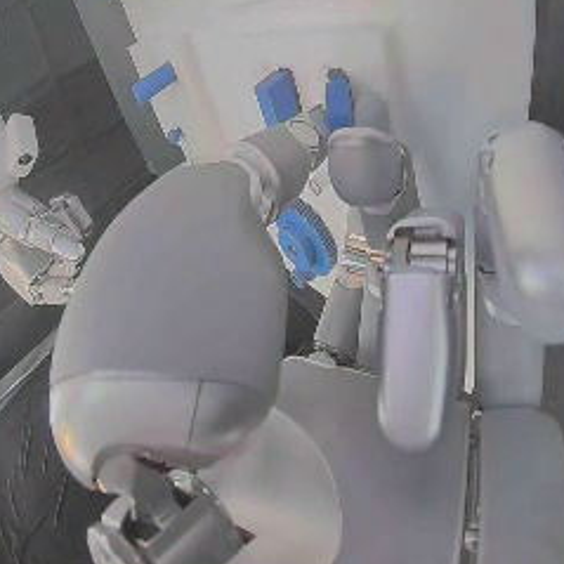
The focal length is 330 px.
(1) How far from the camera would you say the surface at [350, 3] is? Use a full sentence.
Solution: The estimated depth of the surface at [350, 3] from the camera is 9.8 cm.
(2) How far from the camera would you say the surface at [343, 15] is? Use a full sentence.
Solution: The estimated depth of the surface at [343, 15] from the camera is 10.4 cm.
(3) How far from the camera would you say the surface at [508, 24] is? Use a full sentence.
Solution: The estimated depth of the surface at [508, 24] from the camera is 6.4 cm.
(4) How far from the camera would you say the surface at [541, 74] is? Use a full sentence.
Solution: The estimated depth of the surface at [541, 74] from the camera is 6.8 cm.
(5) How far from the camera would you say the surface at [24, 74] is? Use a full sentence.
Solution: The estimated depth of the surface at [24, 74] from the camera is 80.8 cm.
